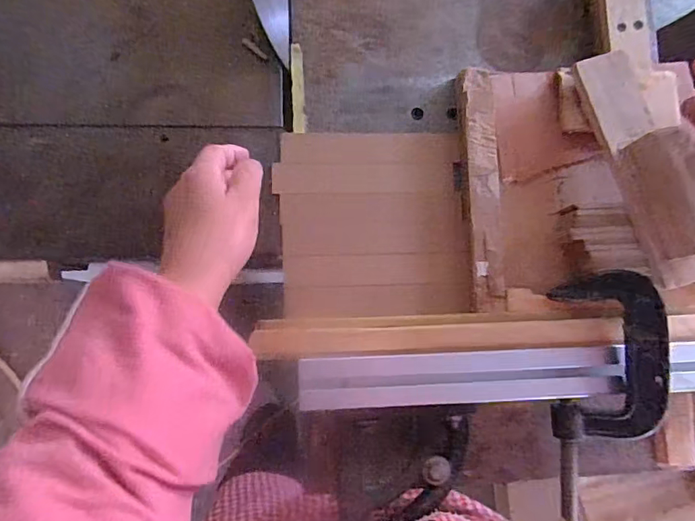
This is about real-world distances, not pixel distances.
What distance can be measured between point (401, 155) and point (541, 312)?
186 millimetres

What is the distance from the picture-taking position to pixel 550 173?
1.466ft

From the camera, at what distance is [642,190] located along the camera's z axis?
0.41 m

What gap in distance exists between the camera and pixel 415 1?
469 millimetres

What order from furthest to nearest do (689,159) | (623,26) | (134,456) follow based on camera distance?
(623,26)
(689,159)
(134,456)

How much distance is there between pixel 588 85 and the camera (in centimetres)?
42.9

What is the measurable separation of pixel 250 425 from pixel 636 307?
324mm

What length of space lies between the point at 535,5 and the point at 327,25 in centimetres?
20.6

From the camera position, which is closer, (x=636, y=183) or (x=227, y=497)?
(x=636, y=183)

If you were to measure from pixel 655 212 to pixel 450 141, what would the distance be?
17.9cm

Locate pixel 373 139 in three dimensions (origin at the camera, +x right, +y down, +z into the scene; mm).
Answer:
(24, -111, 457)

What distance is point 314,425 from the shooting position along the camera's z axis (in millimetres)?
413

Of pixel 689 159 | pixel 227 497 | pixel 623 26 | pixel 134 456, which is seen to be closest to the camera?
pixel 134 456

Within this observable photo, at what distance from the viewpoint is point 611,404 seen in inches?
15.81

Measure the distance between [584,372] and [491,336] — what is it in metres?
0.08

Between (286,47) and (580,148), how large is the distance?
0.918 feet

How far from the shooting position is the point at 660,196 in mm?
397

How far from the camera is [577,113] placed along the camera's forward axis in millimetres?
440

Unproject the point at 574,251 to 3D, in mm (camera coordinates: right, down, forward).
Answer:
(191, -8, 417)

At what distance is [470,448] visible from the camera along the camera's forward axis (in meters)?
0.43

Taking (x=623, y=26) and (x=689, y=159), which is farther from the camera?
(x=623, y=26)

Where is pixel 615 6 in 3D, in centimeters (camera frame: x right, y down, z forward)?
(24.4, -23.1, 45.2)

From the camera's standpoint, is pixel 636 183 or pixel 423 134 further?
pixel 423 134
